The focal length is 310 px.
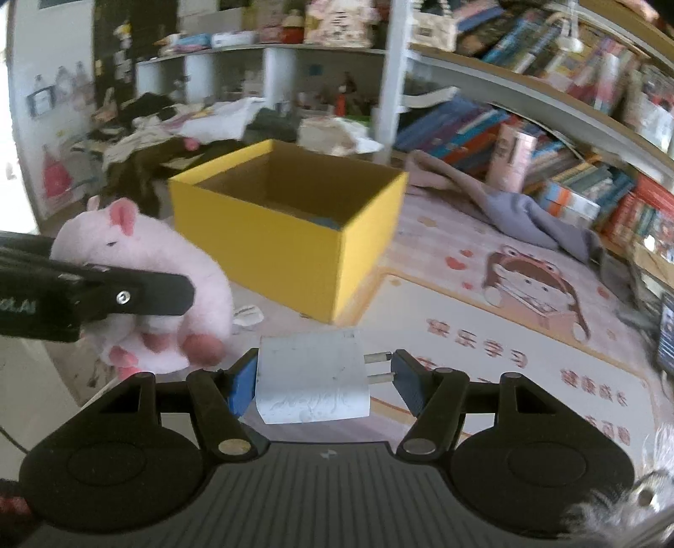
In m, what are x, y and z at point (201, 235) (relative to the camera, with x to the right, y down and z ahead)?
(-0.154, -0.056, 0.365)

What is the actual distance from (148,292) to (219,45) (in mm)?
1097

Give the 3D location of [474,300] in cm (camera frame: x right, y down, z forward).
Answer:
(20.3, 2.6, 39.9)

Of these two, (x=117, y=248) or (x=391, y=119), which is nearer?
(x=117, y=248)

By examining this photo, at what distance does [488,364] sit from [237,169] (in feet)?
1.42

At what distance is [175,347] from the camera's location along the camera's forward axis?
139 mm

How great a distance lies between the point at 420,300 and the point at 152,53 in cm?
184.4

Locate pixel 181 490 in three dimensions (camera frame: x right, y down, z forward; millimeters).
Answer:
(-25, 36, 41)

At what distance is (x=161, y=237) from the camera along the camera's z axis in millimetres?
137

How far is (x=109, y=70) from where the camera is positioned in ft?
4.67

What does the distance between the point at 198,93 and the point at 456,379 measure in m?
1.31

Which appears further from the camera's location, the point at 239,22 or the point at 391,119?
the point at 239,22

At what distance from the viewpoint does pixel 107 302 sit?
92 millimetres

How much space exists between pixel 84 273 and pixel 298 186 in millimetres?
458

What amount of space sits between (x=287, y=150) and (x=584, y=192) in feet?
2.31

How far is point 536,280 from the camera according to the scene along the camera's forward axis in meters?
0.46

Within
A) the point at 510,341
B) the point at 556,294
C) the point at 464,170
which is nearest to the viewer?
the point at 510,341

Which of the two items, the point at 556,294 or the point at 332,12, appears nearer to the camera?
the point at 556,294

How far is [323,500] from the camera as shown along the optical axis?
0.04m

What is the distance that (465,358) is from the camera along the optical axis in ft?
1.05

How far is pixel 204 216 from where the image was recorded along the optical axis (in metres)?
0.34

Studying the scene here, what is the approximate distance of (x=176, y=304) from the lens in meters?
0.13

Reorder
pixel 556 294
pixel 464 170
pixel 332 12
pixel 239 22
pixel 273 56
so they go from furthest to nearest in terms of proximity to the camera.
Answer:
pixel 239 22 > pixel 273 56 > pixel 464 170 > pixel 332 12 > pixel 556 294
